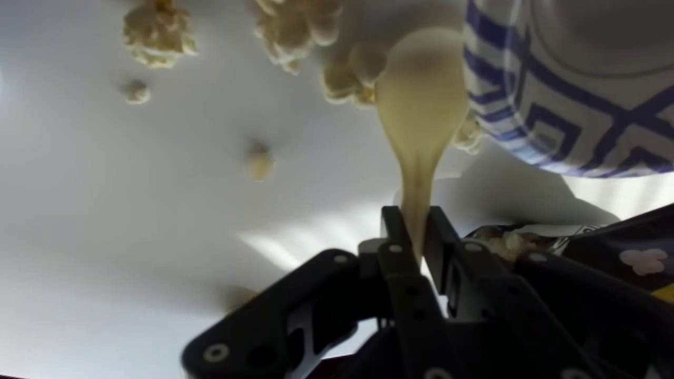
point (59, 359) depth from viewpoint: 40.5 centimeters
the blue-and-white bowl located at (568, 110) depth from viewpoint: 13.2 centimeters
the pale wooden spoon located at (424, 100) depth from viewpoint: 13.9 centimeters
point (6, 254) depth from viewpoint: 22.8 centimeters
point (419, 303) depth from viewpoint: 9.3 centimeters
